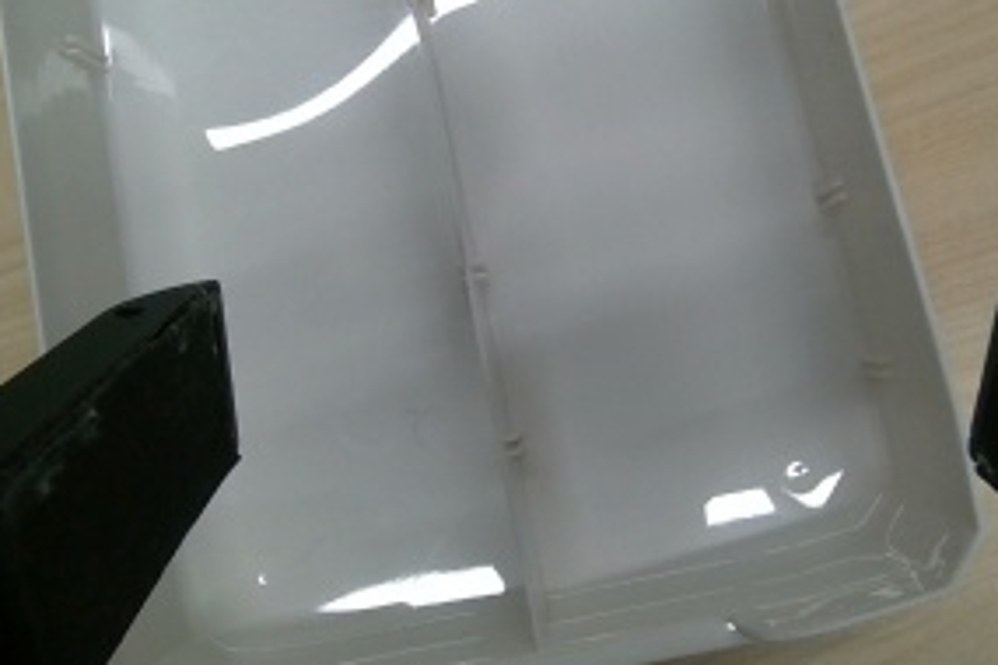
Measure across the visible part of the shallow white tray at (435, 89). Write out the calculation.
True size ≈ 18.5 cm
Edges: (41, 297), (887, 180)
Size in the image = √((887 − 41)² + (297 − 180)²) = 854 px
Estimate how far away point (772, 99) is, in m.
0.178
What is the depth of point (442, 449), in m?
0.174
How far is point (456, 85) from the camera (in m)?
0.183
